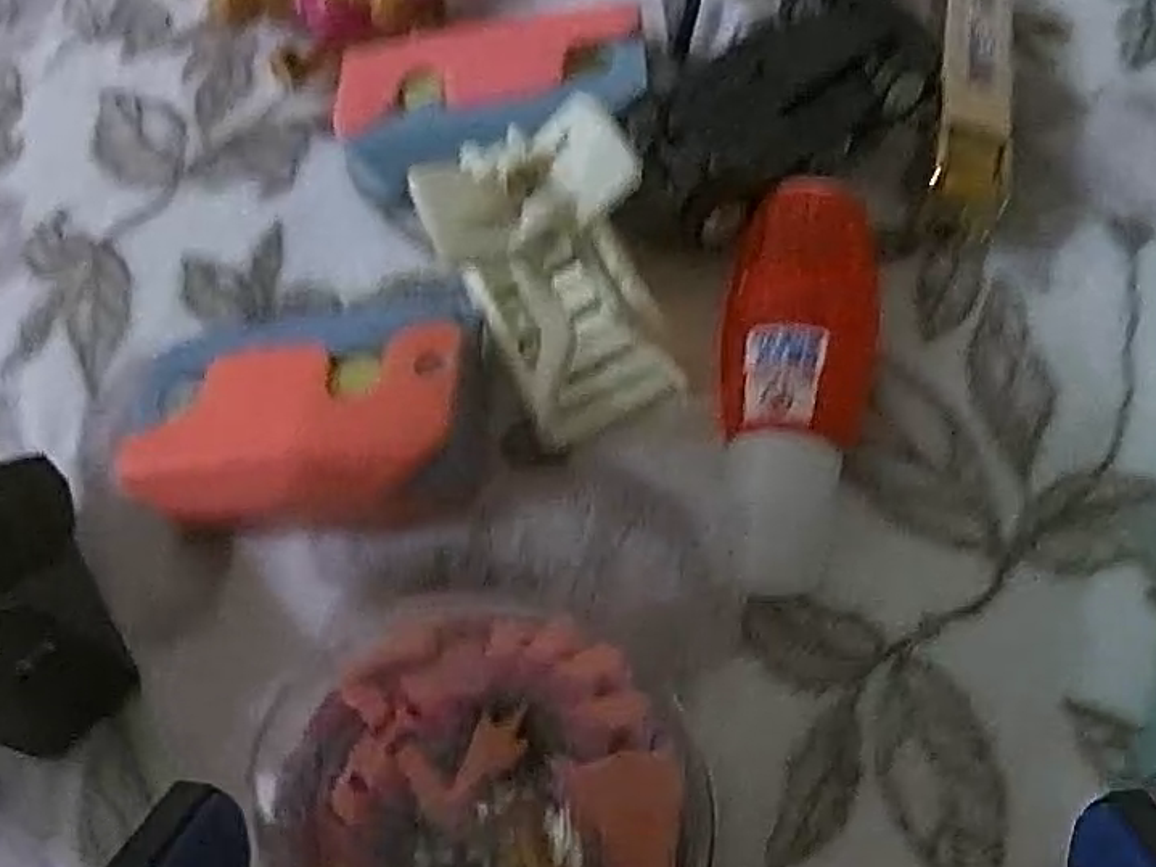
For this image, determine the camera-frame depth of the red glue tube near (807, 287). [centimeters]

16.7 centimeters

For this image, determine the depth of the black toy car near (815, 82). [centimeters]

17.7 centimeters

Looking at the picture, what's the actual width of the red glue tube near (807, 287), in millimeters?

26 millimeters

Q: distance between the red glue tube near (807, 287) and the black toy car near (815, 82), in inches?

1.8 inches

